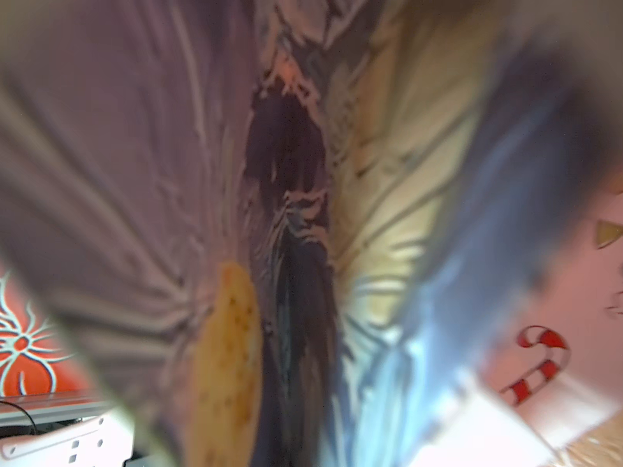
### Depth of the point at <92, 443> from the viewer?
Approx. 9.5 inches

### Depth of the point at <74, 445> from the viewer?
Approx. 9.6 inches

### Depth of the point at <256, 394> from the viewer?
Approx. 3.1 inches

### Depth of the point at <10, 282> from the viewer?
Approx. 15.6 inches

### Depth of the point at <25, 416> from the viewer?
Approx. 10.9 inches

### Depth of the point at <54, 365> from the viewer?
Approx. 17.6 inches

